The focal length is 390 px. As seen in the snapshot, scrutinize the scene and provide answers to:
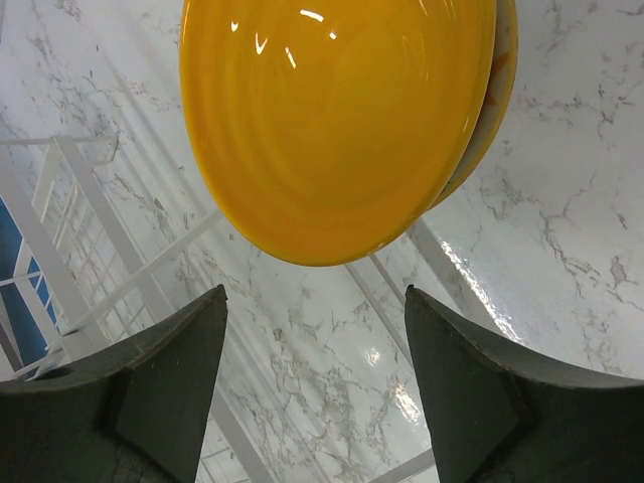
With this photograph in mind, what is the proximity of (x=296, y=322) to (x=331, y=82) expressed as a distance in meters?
0.179

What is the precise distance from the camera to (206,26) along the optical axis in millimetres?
151

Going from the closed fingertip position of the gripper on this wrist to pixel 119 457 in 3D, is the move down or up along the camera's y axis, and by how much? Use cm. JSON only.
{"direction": "down", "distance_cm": 1.8}

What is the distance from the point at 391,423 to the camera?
25.5cm

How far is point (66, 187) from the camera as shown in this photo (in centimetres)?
45.8

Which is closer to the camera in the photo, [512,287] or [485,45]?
[485,45]

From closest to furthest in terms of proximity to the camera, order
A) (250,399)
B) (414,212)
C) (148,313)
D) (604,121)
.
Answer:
(414,212)
(604,121)
(250,399)
(148,313)

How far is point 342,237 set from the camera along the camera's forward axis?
13.5 cm

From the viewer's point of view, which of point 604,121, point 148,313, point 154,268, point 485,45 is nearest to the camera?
point 485,45

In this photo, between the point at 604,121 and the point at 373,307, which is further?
the point at 373,307

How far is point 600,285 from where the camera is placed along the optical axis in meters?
0.168

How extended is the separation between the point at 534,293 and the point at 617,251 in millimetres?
38

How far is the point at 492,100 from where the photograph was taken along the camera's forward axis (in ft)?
0.413

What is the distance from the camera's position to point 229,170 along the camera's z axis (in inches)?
6.34

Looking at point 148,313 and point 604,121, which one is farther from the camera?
point 148,313

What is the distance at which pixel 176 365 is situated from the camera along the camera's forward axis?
0.318 ft

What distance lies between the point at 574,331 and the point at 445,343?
11.5 cm

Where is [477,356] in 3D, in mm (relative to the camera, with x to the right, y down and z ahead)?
(33, 24, 83)

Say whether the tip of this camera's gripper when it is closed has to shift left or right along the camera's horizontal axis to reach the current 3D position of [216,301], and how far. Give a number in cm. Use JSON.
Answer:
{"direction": "left", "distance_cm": 3.3}

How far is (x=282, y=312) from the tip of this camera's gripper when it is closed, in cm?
14.7

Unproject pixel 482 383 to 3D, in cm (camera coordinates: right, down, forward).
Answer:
(3.3, 2.8, 7.8)

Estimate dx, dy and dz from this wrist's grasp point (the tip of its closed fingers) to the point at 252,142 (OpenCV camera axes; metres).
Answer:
(-0.026, -0.062, 0.015)

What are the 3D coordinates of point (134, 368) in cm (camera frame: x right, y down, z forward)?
(-3.6, 2.5, 7.7)

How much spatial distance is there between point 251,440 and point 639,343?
0.310 meters

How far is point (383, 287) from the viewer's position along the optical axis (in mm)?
233

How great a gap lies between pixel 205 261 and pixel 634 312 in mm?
283

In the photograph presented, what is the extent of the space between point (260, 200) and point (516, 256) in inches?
4.81
